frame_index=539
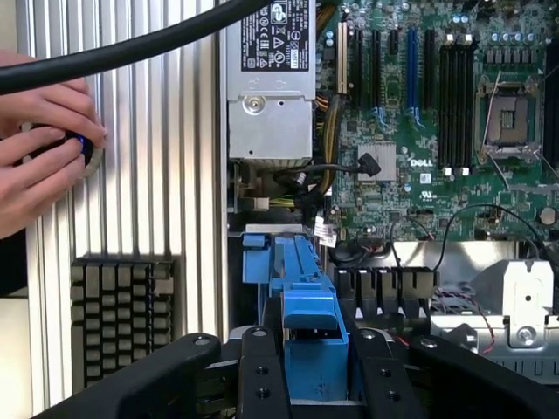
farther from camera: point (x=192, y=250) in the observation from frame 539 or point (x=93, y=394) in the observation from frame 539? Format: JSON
{"result": "point (x=192, y=250) in the observation from frame 539"}
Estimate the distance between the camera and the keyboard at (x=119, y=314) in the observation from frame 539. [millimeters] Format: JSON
{"result_mm": 404}
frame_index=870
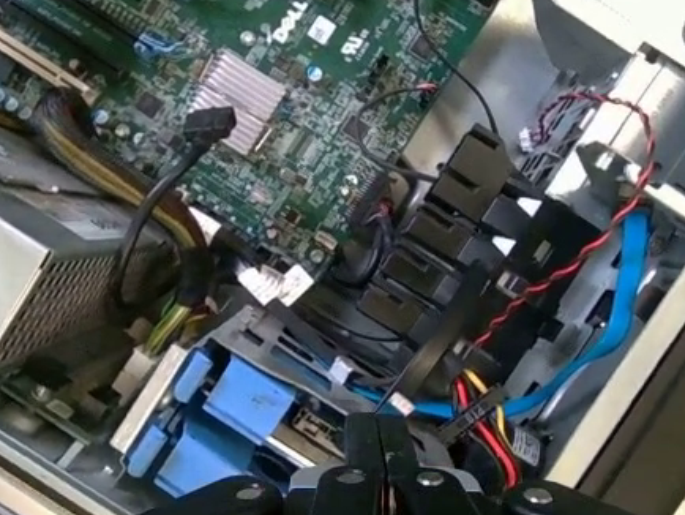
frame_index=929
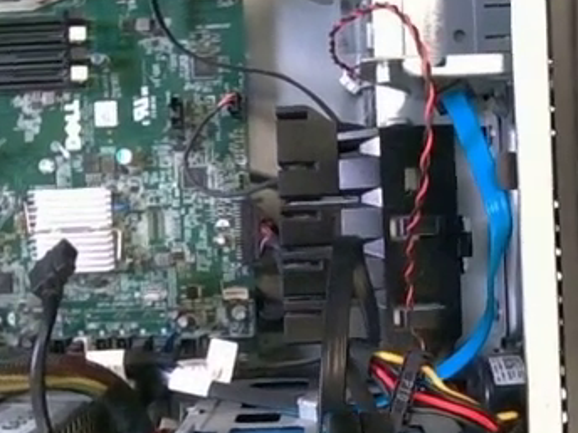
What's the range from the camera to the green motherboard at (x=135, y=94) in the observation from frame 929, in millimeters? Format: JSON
{"result_mm": 362}
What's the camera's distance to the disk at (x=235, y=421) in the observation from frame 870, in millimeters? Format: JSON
{"result_mm": 222}
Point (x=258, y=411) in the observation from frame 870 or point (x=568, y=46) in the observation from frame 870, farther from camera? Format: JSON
{"result": "point (x=568, y=46) in the observation from frame 870"}
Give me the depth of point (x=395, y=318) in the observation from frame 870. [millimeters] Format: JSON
{"result_mm": 285}
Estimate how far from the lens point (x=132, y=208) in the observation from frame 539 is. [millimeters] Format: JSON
{"result_mm": 435}
